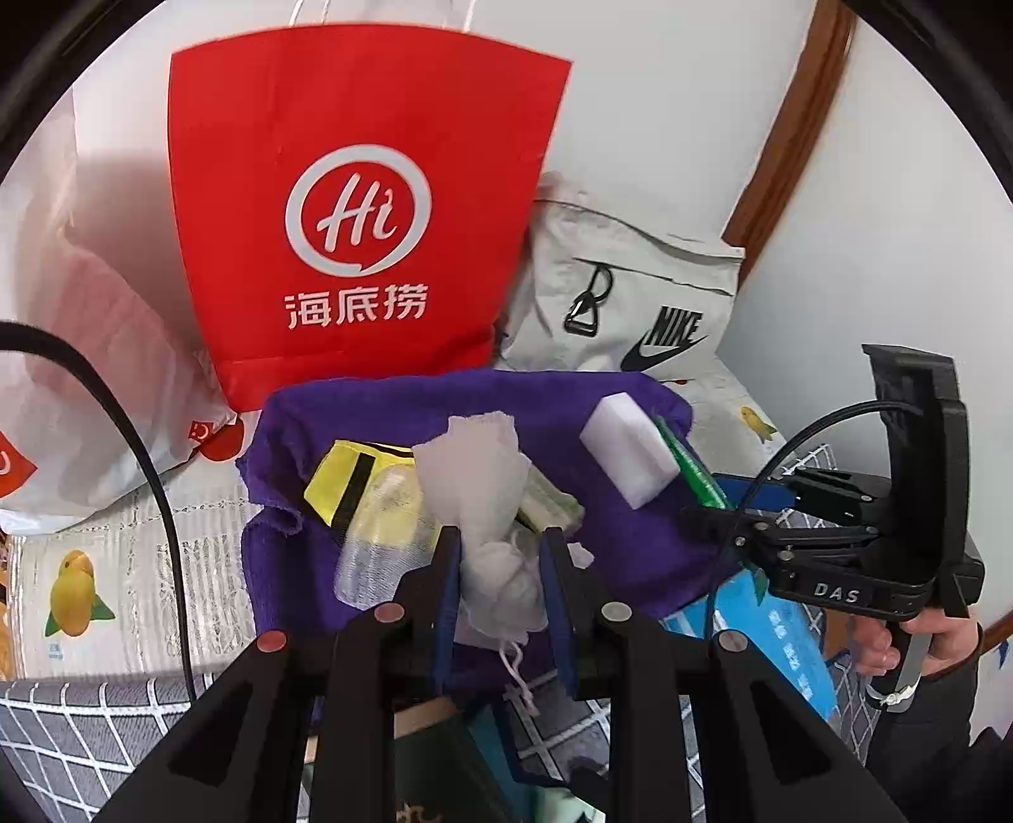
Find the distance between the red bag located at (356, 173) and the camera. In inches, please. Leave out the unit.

6.5

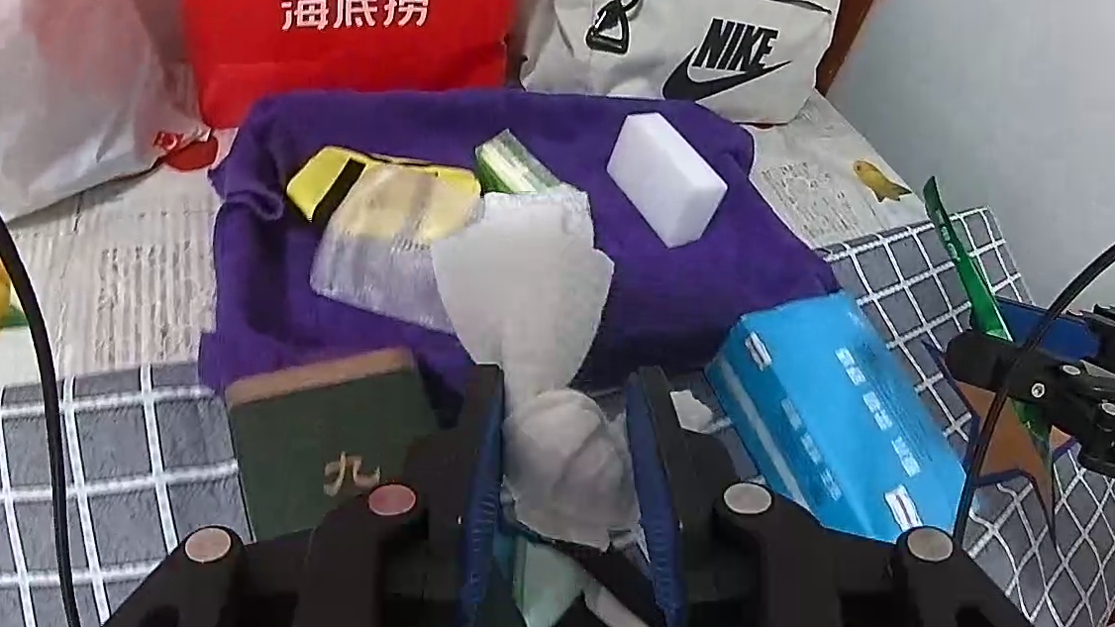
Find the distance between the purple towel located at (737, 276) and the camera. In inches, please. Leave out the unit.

15.5

